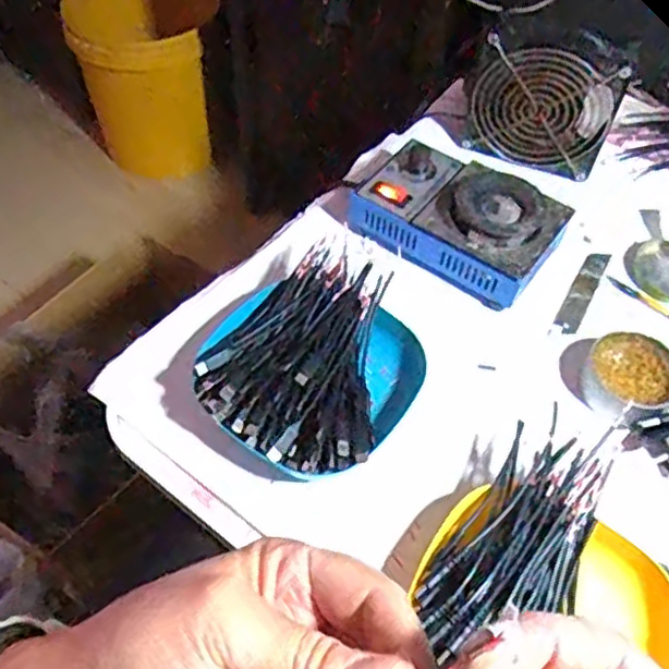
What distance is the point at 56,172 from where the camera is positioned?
151.7 centimetres

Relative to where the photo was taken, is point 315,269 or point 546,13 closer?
point 315,269

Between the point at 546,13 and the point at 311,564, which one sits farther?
the point at 546,13

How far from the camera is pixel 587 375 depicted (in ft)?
1.667

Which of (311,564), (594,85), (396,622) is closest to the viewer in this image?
(396,622)

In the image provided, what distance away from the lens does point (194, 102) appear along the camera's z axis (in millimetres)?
1335

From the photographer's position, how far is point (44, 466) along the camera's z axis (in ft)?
2.646

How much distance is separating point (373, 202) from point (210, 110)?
35.28 inches

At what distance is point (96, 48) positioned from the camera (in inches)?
49.02

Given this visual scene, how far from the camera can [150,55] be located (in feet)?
4.097

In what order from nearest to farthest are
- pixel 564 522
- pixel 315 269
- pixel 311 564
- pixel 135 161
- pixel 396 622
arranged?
pixel 396 622, pixel 311 564, pixel 564 522, pixel 315 269, pixel 135 161

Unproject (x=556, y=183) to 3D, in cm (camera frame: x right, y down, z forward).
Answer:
(19.7, -13.4, 64.4)

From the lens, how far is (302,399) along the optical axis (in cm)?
46.4

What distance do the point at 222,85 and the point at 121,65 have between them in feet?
0.593

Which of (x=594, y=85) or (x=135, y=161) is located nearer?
(x=594, y=85)

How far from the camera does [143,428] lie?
0.483m

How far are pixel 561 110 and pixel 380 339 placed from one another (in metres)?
0.268

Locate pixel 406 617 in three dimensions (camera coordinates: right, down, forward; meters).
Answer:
(0.021, 0.083, 0.216)

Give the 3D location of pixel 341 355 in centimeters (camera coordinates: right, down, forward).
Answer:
(0.5, 1.4, 49.2)

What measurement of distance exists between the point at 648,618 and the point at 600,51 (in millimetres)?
431

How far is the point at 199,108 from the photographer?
1.348 m

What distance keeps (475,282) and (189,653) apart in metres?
0.394
